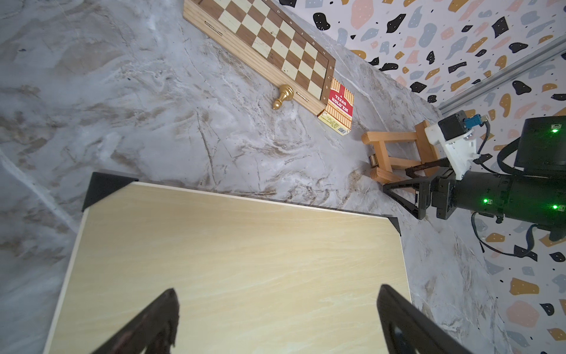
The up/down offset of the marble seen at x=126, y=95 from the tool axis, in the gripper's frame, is 0.073 m up.
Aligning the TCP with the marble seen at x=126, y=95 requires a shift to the left.
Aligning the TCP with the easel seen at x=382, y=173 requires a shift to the right.
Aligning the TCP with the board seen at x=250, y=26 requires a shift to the left.
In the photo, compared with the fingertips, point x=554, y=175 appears higher.
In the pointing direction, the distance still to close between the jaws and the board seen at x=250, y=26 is 0.293 m.
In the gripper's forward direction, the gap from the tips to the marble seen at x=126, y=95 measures 0.166 m.
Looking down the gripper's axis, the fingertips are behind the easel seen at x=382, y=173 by 0.270 m.
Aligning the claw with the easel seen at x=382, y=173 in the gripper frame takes 0.189 m right and 0.060 m down.
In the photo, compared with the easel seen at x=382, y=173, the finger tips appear lower.
